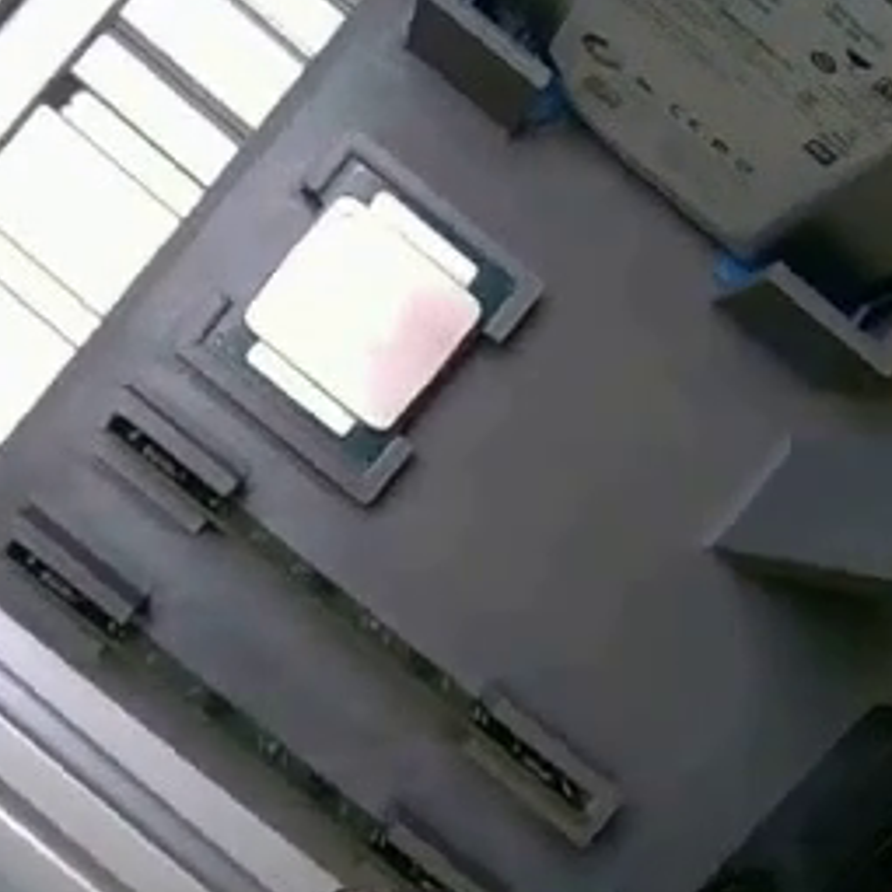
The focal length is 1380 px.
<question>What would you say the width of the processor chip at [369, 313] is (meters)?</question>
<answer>Probably around 0.043 meters.</answer>
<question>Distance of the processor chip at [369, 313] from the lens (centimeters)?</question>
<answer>It's 30.6 centimeters away.</answer>
